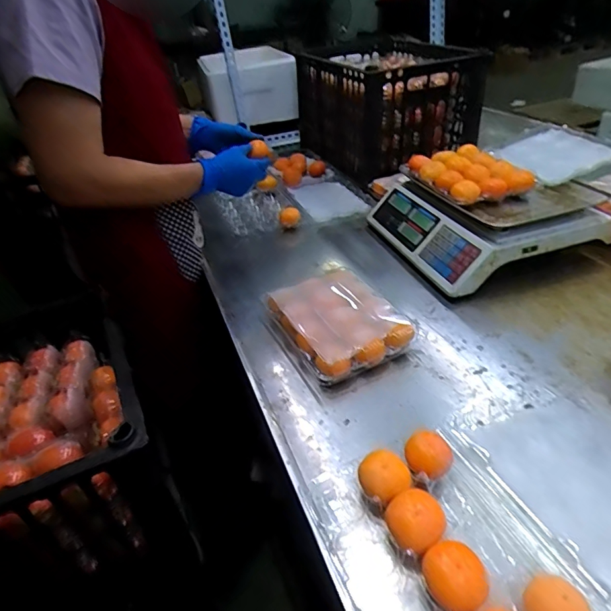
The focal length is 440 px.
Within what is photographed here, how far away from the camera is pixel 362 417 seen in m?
0.550

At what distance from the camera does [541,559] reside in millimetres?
394

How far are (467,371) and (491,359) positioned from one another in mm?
43

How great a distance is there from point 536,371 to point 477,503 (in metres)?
0.225

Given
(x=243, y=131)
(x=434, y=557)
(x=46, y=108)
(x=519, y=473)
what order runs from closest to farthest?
(x=434, y=557) → (x=519, y=473) → (x=46, y=108) → (x=243, y=131)

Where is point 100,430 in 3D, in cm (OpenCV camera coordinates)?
(-24.9, 15.2, 53.3)

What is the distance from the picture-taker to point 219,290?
82.2 centimetres

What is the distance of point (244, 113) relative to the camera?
4.212 feet

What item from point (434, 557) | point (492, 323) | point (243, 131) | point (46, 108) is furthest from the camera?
point (243, 131)

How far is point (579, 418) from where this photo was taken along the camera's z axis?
51.8 cm

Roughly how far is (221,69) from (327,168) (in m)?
0.394

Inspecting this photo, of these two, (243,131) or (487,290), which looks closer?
(487,290)

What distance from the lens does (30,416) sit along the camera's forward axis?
56.4 cm

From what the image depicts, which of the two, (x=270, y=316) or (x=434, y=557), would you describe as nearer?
(x=434, y=557)

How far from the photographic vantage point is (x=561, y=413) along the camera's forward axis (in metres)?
0.526

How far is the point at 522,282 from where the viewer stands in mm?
735

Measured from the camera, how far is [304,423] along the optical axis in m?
0.550

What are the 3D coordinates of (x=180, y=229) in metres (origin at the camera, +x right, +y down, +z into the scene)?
(-0.225, -0.137, 0.794)

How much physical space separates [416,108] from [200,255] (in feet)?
1.980

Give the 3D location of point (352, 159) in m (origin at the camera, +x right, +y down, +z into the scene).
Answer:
(0.118, -0.366, 1.099)

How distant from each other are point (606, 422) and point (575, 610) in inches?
9.68

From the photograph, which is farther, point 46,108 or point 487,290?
point 487,290

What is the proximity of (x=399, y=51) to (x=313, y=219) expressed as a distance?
638 millimetres
